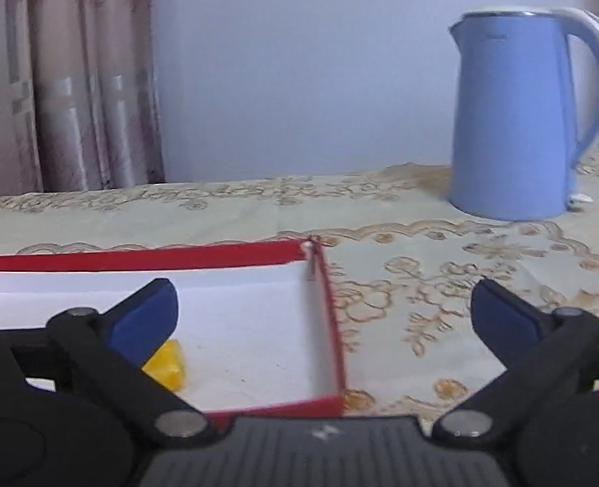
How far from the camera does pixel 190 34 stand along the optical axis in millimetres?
1276

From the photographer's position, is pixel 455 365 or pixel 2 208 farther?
pixel 2 208

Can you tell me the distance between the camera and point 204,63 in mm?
1291

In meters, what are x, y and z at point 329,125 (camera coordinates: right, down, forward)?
(0.076, -0.299, 1.210)

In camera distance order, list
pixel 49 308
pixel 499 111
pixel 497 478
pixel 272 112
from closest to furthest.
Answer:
pixel 497 478 → pixel 49 308 → pixel 499 111 → pixel 272 112

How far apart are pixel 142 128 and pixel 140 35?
26.6 centimetres

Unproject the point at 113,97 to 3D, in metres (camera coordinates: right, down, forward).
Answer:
(-0.481, -0.359, 1.141)

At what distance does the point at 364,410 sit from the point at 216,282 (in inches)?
6.97

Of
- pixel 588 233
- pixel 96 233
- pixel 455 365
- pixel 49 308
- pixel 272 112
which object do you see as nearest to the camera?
pixel 455 365

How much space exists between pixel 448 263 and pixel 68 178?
2.849ft

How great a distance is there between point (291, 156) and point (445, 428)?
1245 millimetres

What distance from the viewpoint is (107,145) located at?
114.3 centimetres

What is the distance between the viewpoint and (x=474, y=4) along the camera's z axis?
3.127 feet

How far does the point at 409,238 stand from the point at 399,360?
0.657 feet

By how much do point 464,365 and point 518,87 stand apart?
0.325m

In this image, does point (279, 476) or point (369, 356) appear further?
point (369, 356)

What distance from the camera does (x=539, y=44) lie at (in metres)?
0.435

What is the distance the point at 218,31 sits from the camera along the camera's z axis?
1.244 m

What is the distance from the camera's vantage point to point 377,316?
33.9 centimetres

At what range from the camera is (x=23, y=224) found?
0.561 metres

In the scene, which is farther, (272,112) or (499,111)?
(272,112)

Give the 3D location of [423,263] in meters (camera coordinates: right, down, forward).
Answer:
(0.107, 0.018, 0.415)

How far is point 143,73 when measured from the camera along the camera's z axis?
1263 millimetres
